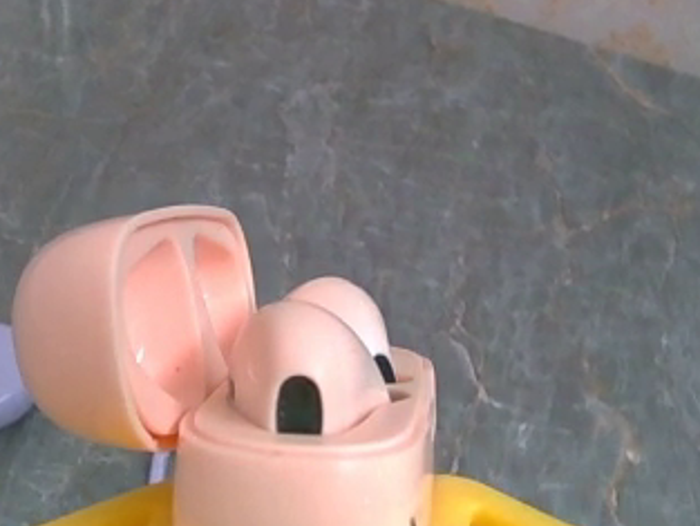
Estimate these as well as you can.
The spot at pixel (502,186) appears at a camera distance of 50.3 centimetres.
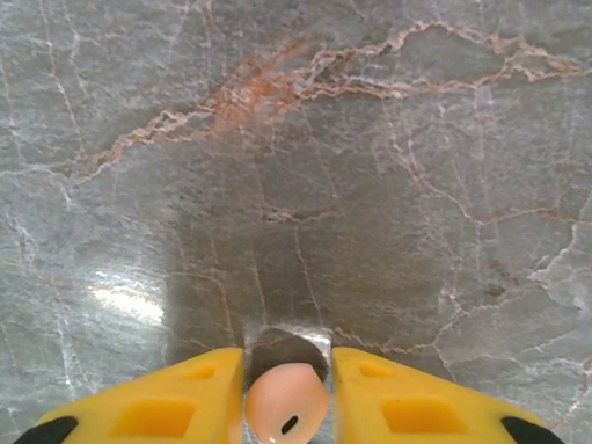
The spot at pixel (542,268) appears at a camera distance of 8.6 centimetres.
